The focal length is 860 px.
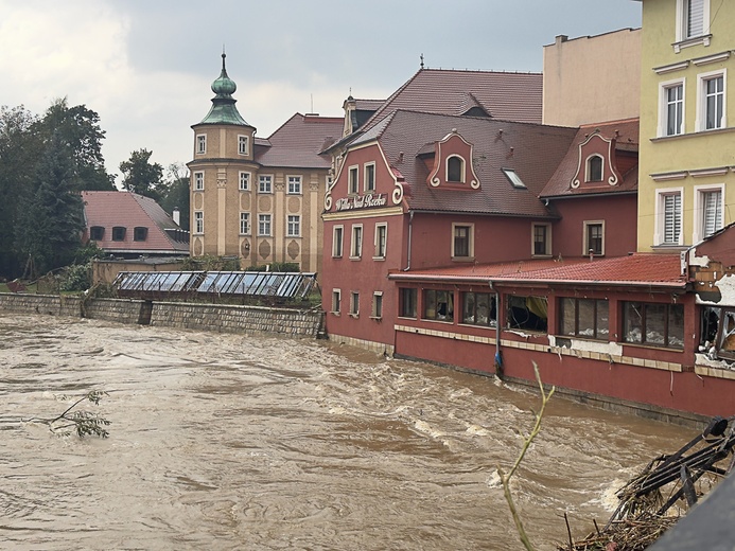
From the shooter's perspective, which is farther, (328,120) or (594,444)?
(328,120)

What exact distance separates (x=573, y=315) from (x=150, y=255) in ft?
167

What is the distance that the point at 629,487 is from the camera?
7703 millimetres

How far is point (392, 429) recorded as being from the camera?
18.7 m

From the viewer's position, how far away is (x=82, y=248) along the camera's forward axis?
6419 centimetres

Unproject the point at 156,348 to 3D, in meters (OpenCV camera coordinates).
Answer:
(-8.75, 3.01, 35.66)

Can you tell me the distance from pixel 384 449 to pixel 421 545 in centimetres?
558

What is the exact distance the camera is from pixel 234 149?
190 feet

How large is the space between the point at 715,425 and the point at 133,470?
1081cm

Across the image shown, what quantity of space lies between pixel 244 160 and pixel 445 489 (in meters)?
46.5

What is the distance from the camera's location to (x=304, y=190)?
60.1 metres

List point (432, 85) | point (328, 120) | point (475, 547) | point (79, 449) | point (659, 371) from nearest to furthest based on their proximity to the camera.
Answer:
point (475, 547) → point (79, 449) → point (659, 371) → point (432, 85) → point (328, 120)

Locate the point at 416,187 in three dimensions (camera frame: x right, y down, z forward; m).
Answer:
(1.85, -3.35, 32.56)

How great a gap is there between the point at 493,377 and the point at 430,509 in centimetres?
1336

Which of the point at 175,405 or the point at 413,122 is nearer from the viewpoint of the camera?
the point at 175,405

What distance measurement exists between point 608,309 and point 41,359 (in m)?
20.0

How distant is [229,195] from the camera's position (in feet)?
190

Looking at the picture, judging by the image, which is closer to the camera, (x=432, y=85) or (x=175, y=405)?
(x=175, y=405)

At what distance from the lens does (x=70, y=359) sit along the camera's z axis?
102 feet

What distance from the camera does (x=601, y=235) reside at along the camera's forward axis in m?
33.2

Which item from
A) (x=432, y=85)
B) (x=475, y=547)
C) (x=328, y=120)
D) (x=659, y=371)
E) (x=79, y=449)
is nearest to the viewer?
(x=475, y=547)

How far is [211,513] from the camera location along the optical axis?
1248 cm

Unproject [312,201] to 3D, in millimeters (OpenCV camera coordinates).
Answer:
(-3849, -5145, 60031)
